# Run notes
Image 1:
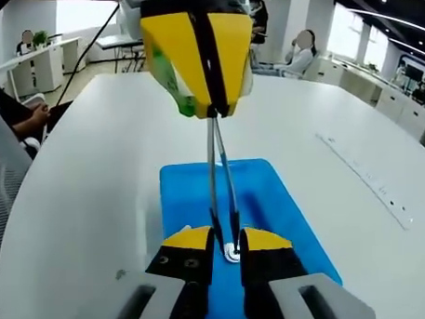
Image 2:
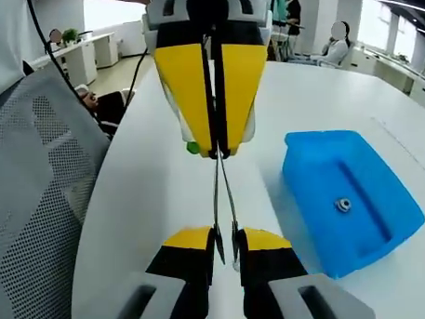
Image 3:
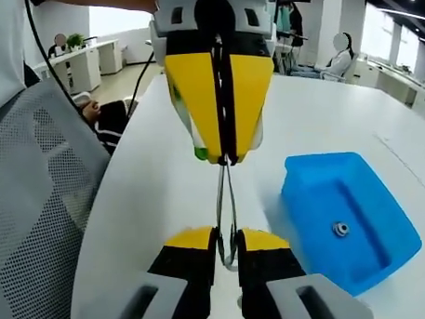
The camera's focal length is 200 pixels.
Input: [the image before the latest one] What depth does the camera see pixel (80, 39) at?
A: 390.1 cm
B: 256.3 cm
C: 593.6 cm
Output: B
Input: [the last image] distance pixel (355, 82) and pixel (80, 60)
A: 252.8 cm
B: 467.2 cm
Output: B
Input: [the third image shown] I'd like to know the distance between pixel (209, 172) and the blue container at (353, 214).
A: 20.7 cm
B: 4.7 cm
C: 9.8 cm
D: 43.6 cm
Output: A
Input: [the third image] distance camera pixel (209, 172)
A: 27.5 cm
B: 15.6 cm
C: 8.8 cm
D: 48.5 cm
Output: A
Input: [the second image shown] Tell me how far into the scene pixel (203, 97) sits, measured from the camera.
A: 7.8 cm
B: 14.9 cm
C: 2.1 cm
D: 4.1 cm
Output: A
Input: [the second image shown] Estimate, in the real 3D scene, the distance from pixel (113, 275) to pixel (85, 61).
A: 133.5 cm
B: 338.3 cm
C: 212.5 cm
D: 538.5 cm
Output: B
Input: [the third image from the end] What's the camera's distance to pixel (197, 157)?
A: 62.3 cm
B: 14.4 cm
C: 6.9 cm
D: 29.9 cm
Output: D
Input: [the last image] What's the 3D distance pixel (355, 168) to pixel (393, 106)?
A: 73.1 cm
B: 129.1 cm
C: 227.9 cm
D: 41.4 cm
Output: A
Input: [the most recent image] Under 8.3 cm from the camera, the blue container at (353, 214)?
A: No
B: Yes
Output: A
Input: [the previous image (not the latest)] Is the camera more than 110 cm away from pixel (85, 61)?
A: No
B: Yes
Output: B
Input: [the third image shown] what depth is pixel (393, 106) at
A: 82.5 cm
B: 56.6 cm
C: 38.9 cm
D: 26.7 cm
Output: B
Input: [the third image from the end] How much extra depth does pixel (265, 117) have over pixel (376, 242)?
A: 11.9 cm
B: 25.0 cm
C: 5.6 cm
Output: B
